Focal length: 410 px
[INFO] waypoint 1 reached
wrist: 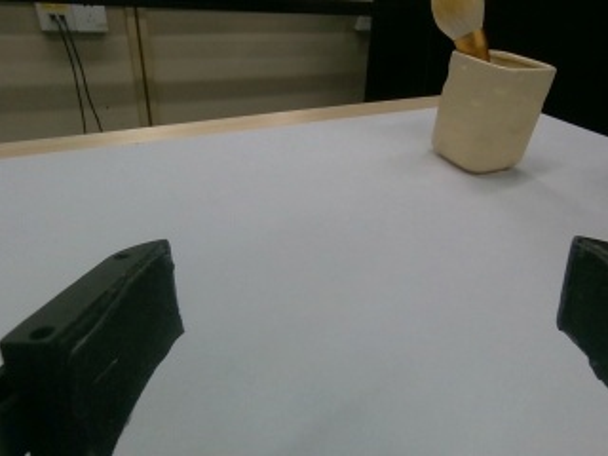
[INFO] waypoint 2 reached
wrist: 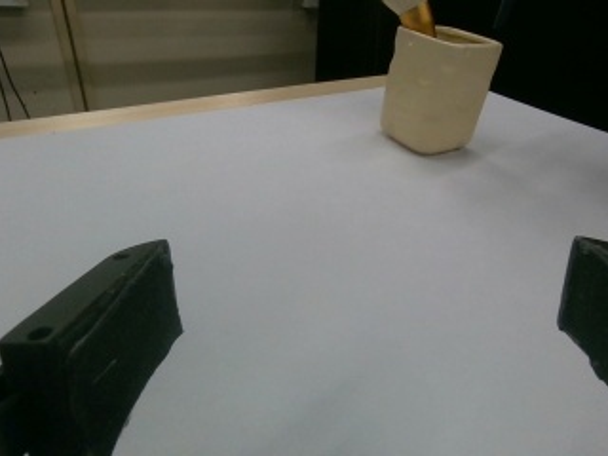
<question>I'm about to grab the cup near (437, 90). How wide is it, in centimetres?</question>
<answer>9.7 cm</answer>
